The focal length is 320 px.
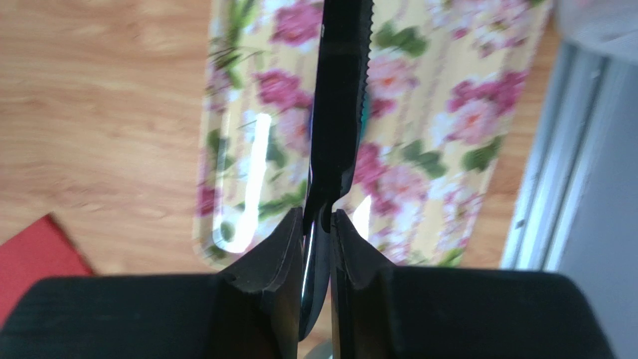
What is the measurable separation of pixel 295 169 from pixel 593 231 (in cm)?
21.9

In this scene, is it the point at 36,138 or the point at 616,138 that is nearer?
the point at 616,138

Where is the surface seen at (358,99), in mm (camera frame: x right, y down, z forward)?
(17, -30, 124)

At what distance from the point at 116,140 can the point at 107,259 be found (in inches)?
4.95

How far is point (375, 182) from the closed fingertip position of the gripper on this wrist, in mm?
113

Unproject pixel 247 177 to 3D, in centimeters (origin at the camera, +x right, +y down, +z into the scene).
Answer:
(-5.7, -0.1, 27.0)

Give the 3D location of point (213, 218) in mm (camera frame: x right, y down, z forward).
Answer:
(-90, 35, 286)

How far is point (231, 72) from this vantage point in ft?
0.816

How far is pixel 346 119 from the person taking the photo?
126mm

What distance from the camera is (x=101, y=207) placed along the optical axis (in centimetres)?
30.8

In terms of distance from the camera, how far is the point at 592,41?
0.171 meters

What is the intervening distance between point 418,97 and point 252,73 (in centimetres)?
12.5

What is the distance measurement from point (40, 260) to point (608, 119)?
520 mm

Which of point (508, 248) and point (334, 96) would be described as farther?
point (508, 248)

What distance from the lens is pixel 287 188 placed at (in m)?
0.265

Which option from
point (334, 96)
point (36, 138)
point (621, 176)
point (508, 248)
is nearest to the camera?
point (334, 96)

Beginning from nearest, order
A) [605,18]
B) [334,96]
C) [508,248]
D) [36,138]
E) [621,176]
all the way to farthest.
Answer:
[334,96] < [605,18] < [621,176] < [508,248] < [36,138]

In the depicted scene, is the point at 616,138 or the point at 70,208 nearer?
the point at 616,138

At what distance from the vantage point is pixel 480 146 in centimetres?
23.1

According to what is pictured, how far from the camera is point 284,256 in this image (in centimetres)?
9.1

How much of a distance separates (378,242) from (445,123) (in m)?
0.107

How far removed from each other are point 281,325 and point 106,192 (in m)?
0.300

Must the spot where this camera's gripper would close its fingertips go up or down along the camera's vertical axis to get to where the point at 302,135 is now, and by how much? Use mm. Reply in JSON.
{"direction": "up", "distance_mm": 50}

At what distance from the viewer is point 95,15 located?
26.0 centimetres

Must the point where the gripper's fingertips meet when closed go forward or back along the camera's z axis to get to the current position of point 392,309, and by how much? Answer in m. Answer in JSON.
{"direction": "back", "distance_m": 0.116}

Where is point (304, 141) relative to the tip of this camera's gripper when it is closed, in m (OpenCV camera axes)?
(-0.007, -0.046, 0.103)

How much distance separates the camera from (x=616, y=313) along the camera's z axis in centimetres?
19.9
